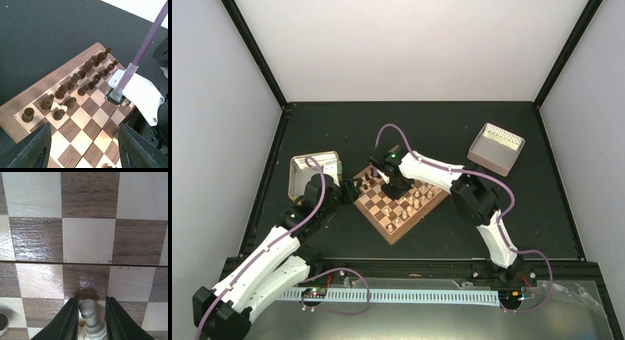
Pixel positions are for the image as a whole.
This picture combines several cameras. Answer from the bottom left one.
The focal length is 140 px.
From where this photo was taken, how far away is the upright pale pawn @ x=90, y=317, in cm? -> 9.2cm
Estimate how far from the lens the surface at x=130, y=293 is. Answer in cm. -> 9.6cm
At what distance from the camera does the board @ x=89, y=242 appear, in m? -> 0.083m
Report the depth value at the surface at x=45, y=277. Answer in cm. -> 9.2cm
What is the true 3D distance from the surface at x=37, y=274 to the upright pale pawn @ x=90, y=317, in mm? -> 46mm
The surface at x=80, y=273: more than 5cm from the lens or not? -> yes
